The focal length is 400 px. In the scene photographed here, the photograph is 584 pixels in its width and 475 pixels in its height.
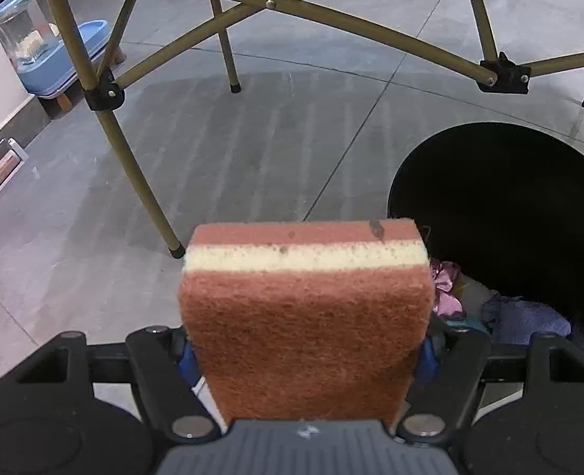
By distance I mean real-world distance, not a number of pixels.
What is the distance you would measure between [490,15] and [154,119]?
1.032m

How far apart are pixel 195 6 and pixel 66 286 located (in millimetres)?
1087

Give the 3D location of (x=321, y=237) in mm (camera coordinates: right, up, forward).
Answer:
(8, 0, 107)

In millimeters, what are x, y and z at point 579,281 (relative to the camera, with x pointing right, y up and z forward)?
(283, -48, 316)

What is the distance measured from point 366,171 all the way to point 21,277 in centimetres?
68.2

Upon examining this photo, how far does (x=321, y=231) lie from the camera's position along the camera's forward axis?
109 millimetres

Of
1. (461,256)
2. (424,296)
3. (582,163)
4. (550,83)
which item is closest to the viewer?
(424,296)

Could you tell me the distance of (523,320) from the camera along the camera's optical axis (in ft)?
1.206

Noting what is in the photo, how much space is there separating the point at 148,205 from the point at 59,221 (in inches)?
12.98

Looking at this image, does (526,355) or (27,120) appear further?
(27,120)

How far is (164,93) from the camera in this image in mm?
891

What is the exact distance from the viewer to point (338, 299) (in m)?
0.097

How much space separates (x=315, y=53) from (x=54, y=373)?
0.963 m

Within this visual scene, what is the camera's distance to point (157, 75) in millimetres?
948

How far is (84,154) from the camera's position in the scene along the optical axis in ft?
2.644

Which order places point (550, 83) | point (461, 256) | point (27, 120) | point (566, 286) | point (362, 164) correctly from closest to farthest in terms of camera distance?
point (566, 286), point (461, 256), point (362, 164), point (550, 83), point (27, 120)

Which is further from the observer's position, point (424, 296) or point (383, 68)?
point (383, 68)

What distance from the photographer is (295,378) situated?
11.3 centimetres

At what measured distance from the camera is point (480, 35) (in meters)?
0.318

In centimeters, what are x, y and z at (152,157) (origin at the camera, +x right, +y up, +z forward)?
(-28.5, 15.9, 76.0)

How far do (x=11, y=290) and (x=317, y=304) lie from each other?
2.498 ft

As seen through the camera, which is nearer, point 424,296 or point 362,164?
point 424,296

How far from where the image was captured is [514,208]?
38.0cm
